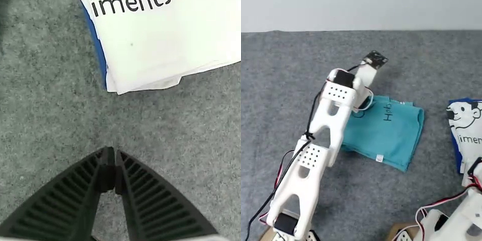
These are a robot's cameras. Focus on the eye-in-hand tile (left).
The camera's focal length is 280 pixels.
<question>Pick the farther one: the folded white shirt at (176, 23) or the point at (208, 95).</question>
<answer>point at (208, 95)</answer>
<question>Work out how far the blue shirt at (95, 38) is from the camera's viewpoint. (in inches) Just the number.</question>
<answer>9.8</answer>
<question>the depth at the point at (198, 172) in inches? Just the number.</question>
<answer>11.0</answer>
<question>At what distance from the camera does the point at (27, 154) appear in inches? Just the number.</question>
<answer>10.0</answer>
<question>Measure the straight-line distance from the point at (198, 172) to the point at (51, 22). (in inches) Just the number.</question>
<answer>7.9</answer>
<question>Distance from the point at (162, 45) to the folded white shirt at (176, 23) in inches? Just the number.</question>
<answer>1.0</answer>
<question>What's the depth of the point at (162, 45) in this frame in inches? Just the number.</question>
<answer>9.2</answer>
